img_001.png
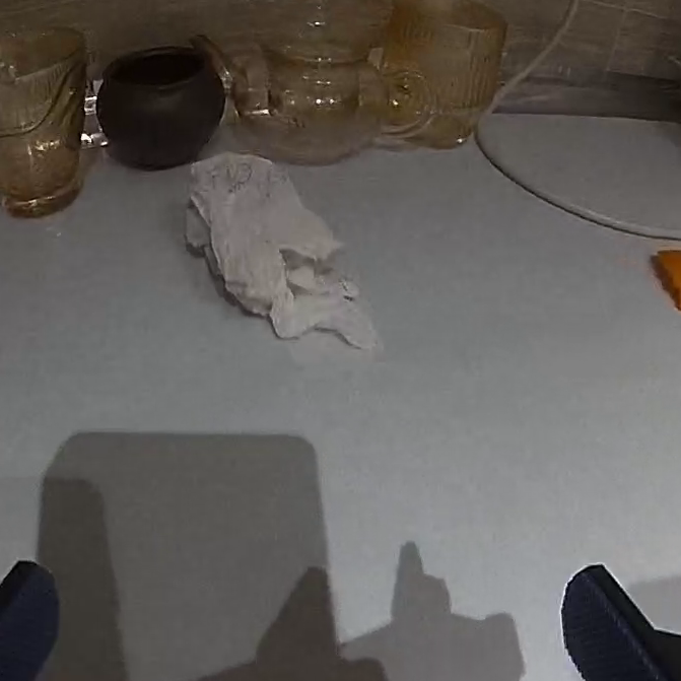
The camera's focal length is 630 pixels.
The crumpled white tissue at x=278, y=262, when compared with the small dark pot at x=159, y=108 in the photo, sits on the right.
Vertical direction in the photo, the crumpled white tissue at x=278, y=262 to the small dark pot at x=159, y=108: up.
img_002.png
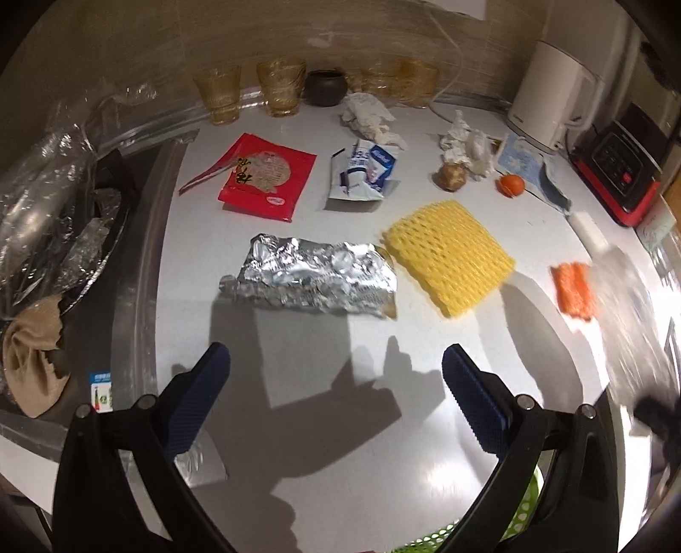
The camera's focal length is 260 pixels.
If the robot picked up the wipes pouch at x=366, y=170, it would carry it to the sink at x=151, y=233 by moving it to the left in the frame.
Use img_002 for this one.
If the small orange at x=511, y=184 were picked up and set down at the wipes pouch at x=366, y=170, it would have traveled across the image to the left.
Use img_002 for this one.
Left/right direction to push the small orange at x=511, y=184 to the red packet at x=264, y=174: left.
